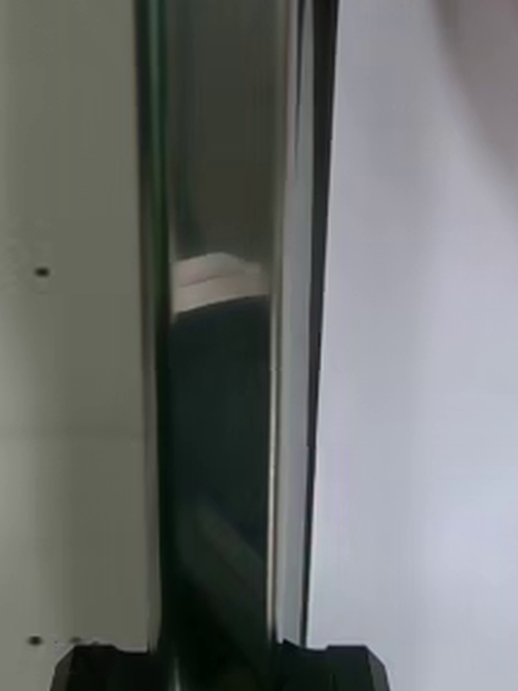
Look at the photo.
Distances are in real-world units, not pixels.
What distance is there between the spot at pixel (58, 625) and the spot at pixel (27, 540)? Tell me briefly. roughly 1.6 cm
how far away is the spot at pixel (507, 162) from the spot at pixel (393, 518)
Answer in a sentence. I'd say 5.8 cm.
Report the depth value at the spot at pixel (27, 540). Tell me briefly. Somewhere near 14.1 cm.
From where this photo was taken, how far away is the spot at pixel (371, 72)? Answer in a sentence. It's roughly 12.0 cm from the lens.
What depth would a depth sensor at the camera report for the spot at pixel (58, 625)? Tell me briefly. Approximately 14.9 cm.
